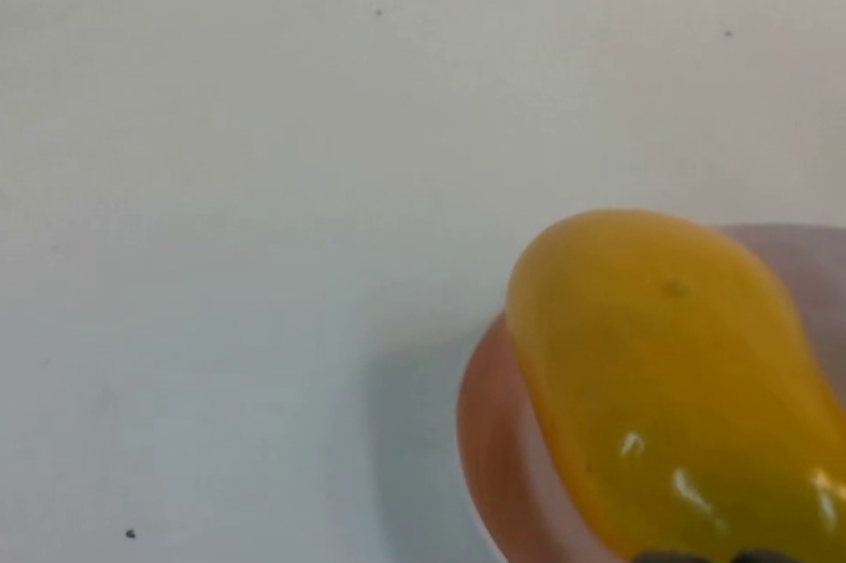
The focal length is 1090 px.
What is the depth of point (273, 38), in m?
0.497
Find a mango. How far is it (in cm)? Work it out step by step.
Location: (679, 388)
Endpoints: (566, 483), (813, 362)
Span in pixels = √((813 − 566)² + (483 − 362)²) = 275 px
Physical span ≈ 5.6 cm
Distance from the camera = focal length × physical span / span in pixels = 1090 × 5.6 / 275 = 22.2 cm
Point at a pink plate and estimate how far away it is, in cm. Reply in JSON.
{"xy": [514, 498], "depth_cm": 27.9}
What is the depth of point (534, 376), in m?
0.256
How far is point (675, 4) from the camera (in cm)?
50.3
